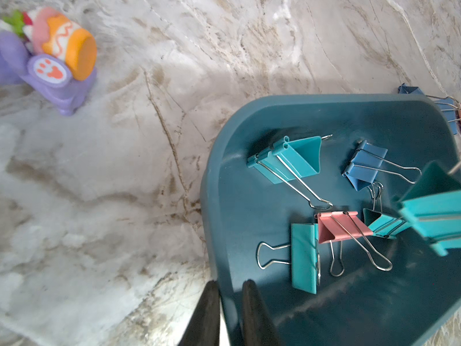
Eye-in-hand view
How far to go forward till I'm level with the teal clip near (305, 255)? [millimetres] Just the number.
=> 53
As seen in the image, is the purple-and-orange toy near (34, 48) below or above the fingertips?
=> Above.
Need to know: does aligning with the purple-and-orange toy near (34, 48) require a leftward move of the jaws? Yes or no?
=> Yes.
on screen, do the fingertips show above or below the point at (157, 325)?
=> Above.
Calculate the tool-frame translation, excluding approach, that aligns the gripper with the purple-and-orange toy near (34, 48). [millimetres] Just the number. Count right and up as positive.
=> -95, 98
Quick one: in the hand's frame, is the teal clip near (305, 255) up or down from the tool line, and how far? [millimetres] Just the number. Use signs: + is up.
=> -36
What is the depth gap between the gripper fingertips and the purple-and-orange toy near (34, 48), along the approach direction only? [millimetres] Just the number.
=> 48
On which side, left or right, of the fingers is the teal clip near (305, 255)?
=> right
